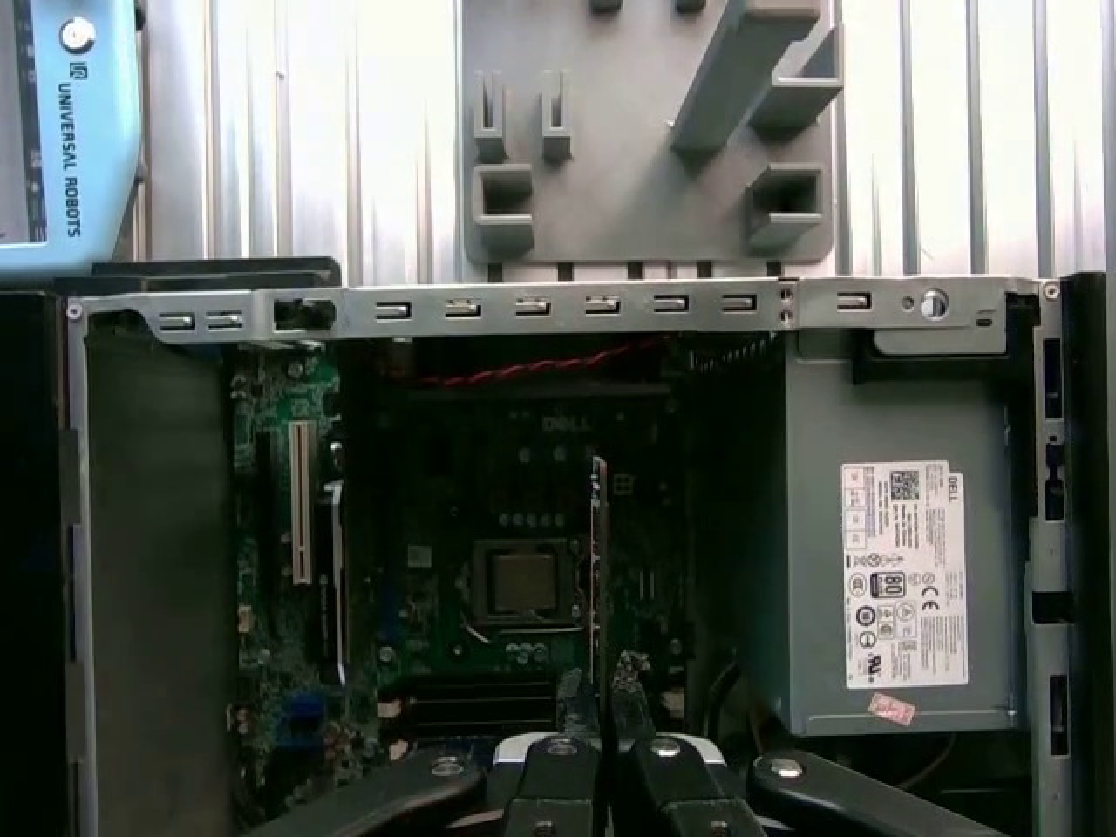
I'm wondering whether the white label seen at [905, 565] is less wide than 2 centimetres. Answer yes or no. no
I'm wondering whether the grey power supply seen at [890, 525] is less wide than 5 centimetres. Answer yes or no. no
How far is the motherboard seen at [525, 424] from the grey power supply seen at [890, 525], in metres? 0.194 metres
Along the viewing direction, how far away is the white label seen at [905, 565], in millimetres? 236 millimetres
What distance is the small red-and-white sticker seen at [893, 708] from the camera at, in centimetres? 23.5 centimetres
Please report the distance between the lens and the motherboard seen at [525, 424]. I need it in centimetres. 37.4 centimetres
